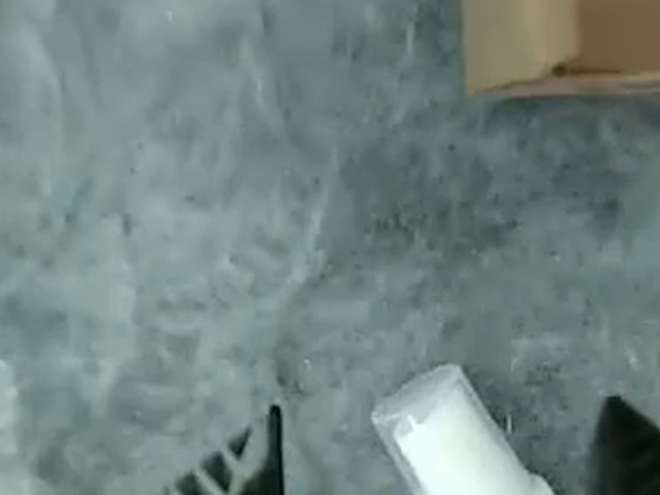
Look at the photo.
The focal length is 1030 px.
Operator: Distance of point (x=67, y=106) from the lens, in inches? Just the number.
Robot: 7.1
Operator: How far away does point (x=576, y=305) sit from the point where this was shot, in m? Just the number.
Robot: 0.181
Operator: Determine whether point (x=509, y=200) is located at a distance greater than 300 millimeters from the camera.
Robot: Nope
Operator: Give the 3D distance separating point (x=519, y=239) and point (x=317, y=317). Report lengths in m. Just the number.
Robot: 0.038
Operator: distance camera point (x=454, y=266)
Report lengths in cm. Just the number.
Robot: 18.1
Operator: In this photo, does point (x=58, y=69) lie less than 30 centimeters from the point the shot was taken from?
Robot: Yep
